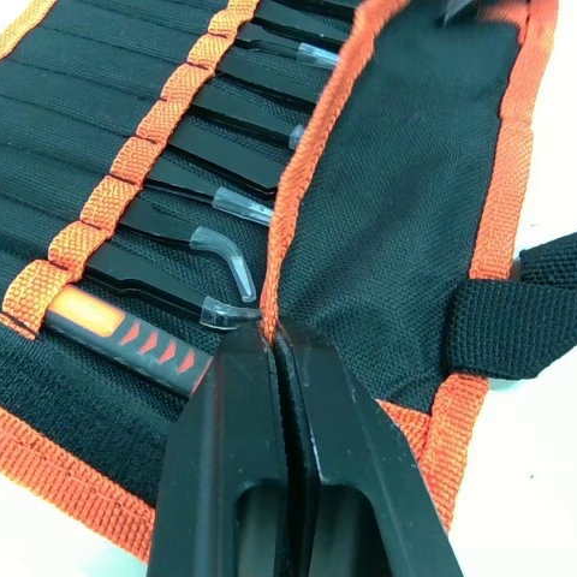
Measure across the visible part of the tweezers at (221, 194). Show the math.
Actual size ~ 3.4 cm
Endpoints: (150, 171), (271, 211)
Apparent size = sqrt((271 - 150)**2 + (211 - 171)**2) = 127 px
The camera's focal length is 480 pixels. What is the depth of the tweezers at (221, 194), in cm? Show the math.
Depth = focal length * actual size / apparent size = 480 * 3.4 / 127 = 12.9 cm
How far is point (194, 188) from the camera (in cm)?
12.5
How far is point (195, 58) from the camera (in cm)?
14.9
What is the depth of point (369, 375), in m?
0.100
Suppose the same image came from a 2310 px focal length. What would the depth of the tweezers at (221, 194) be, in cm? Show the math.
Depth = focal length * actual size / apparent size = 2310 * 3.4 / 127 = 61.8 cm
